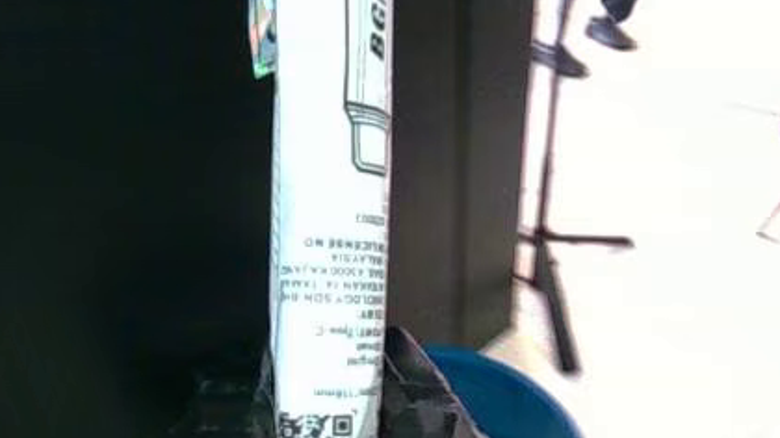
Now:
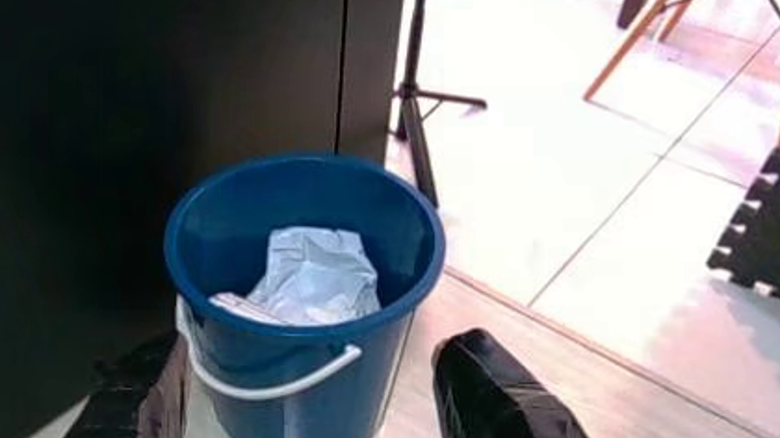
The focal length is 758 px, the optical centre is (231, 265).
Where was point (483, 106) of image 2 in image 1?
[629, 244]
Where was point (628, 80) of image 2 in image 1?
out of view
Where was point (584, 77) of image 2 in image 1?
[751, 205]
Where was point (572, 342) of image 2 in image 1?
out of view
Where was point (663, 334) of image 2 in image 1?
out of view
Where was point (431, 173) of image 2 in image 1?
[573, 330]
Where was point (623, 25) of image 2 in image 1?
out of view
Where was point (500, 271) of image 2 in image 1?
out of view
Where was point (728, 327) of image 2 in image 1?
out of view
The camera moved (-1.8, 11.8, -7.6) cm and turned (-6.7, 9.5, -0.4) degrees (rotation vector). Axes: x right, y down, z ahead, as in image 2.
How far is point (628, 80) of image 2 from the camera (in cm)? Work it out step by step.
Match in image 1: out of view, so can't triangulate
Depth ≈ 150.9 cm
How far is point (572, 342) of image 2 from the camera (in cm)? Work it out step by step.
Match in image 1: out of view, so can't triangulate
Depth ≈ 101.4 cm
